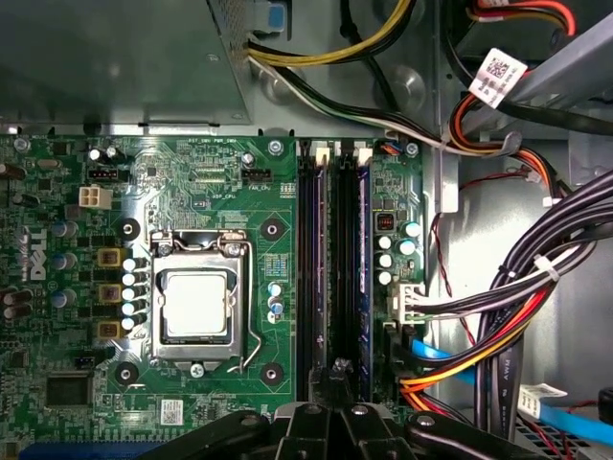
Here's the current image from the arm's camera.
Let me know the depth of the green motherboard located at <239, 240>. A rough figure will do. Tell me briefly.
Its depth is about 0.20 m.
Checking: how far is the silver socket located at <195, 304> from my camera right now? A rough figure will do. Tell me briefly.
The camera is 0.19 m from the silver socket located at <195, 304>.
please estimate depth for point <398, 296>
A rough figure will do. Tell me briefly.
It's roughly 0.18 m from the lens.
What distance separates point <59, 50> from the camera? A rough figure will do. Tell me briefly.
It's about 0.13 m away.
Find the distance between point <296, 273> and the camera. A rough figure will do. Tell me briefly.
Depth: 0.20 m.
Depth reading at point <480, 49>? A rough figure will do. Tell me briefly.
It's about 0.20 m away.
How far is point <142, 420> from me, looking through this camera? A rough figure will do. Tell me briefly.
Point <142, 420> sits about 0.19 m away.
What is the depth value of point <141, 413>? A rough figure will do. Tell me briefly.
Estimated at 0.19 m.
